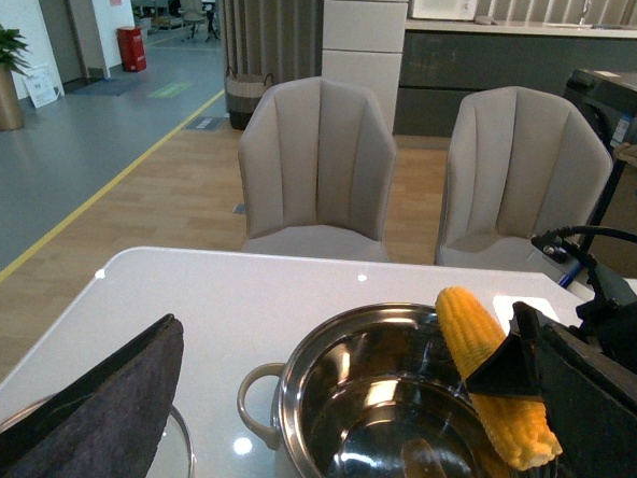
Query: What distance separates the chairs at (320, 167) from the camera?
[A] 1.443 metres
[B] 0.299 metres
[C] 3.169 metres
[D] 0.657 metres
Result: A
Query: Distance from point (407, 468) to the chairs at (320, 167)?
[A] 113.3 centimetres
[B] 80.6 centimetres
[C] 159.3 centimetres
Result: A
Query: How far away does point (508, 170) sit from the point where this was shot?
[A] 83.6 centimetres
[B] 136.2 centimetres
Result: B
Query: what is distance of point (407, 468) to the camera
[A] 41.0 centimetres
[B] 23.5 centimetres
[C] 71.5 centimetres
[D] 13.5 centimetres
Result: A
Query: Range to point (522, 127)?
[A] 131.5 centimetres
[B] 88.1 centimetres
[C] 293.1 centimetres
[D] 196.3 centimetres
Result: A
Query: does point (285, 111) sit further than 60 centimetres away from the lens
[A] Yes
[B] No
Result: A
